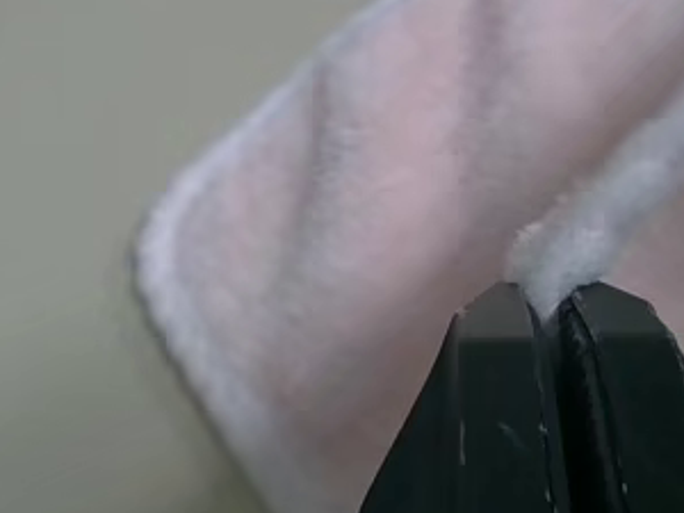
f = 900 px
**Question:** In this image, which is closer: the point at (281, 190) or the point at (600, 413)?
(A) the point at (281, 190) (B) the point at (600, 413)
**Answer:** (B)

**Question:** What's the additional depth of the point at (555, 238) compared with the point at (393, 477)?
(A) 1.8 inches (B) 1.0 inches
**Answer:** (B)

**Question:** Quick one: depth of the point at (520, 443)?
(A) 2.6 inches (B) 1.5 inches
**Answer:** (A)

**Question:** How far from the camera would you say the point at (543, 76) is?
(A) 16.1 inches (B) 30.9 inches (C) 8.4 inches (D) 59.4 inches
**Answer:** (C)

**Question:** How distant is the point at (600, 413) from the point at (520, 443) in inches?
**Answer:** 0.3 inches.

